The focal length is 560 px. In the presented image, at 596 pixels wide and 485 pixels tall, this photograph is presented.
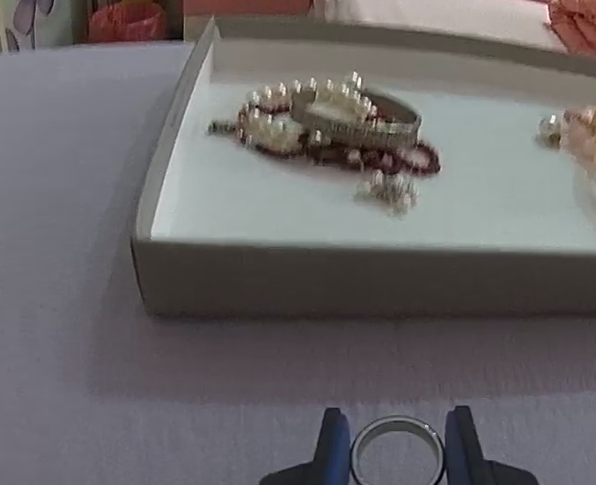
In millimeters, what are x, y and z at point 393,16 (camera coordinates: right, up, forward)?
(222, 574, 1326)

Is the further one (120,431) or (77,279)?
(77,279)

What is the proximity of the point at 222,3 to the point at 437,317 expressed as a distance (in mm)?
1804

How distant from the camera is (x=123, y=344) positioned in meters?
0.181

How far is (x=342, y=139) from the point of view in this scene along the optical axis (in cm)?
25.9

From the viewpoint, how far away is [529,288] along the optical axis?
182mm

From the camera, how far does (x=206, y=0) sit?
5.759ft

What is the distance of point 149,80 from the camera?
1.090ft

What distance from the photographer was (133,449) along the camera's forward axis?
0.501 feet

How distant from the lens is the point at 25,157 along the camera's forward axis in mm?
266

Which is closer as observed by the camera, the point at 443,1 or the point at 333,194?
the point at 333,194

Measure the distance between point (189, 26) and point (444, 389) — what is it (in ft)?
6.140

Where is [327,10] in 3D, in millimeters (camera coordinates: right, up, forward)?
(64, 653, 1493)

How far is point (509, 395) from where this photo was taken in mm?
169

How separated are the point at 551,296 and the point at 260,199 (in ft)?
0.410

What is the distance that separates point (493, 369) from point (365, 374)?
0.145 feet

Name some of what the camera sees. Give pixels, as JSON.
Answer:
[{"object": "small silver ring", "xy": [398, 459]}]

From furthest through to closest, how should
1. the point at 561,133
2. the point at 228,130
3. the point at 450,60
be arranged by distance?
the point at 450,60
the point at 561,133
the point at 228,130
